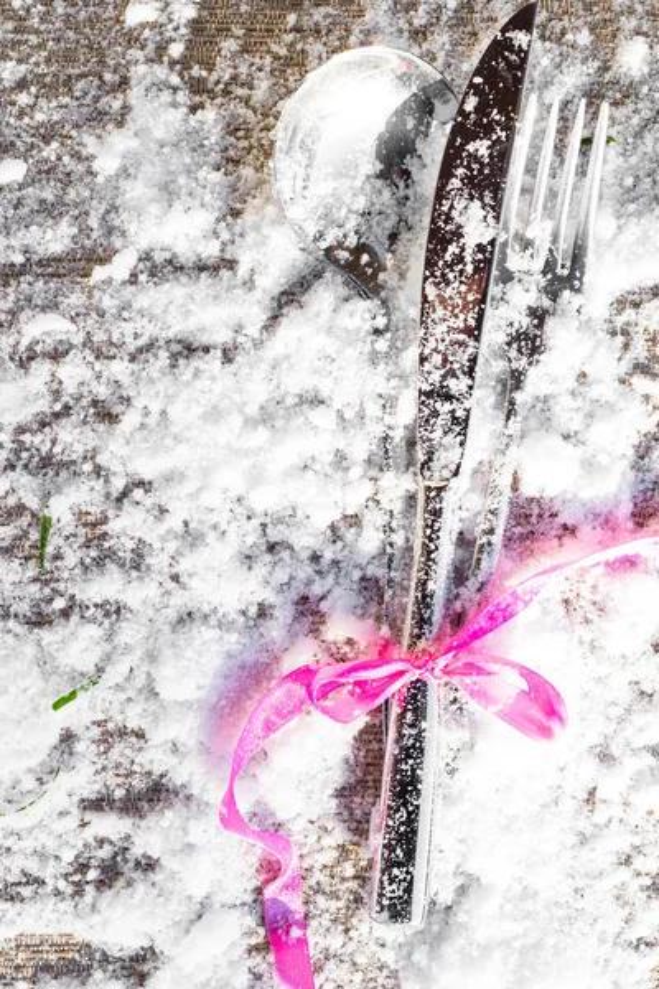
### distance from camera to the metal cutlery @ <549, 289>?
33.6 cm

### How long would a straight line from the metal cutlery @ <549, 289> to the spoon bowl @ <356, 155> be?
5.7 cm

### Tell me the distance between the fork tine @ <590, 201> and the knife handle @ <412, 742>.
13.7 cm

